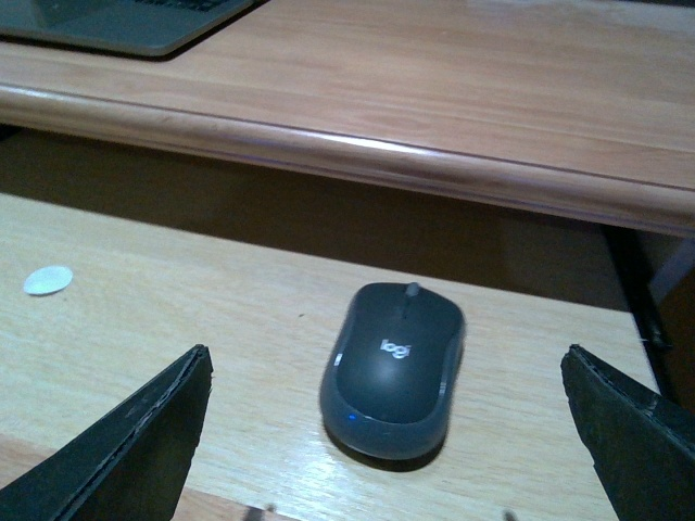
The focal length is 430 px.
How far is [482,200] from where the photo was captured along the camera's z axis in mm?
239

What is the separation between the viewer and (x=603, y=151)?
0.25m

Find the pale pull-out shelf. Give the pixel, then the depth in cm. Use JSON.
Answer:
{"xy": [239, 304], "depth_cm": 24.2}

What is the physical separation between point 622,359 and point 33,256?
34.5 centimetres

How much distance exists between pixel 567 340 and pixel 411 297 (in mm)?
93

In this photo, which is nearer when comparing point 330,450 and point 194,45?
point 330,450

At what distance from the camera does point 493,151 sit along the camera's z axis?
0.24 metres

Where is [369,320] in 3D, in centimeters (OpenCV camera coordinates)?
(1.0, 2.6, 20.1)

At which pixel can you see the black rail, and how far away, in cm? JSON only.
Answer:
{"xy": [635, 294], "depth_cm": 25.4}

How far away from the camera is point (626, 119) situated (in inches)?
10.97

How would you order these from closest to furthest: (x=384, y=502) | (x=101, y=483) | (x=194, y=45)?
1. (x=101, y=483)
2. (x=384, y=502)
3. (x=194, y=45)

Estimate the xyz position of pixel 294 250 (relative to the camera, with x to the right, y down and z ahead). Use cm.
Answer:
(-3.4, -1.0, 27.5)

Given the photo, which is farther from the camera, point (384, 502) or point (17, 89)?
point (17, 89)

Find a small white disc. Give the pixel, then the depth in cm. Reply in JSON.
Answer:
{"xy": [48, 279], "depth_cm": 24.9}

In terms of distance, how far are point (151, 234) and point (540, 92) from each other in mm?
280

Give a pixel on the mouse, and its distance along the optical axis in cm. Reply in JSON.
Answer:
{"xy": [393, 368], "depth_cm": 18.0}

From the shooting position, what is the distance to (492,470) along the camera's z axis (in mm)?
179

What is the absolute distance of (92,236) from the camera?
0.28m

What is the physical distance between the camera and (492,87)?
0.974 ft

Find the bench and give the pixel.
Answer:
(456,77)

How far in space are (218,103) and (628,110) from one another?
0.27m

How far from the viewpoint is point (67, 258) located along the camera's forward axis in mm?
264
